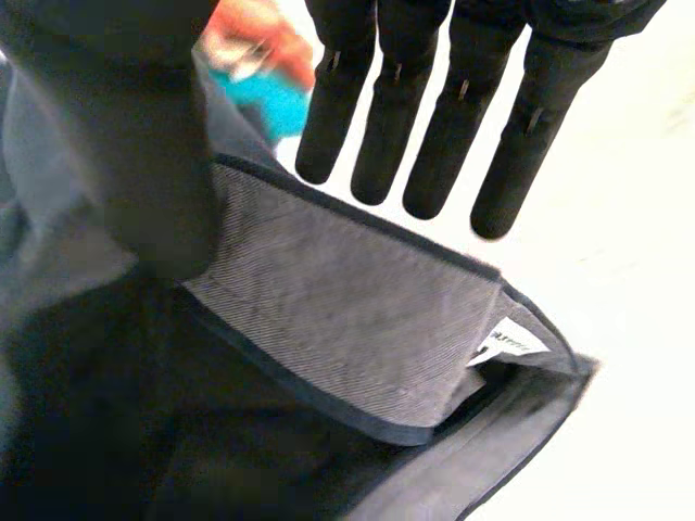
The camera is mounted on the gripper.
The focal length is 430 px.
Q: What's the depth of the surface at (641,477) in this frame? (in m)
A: Approximately 0.474 meters.
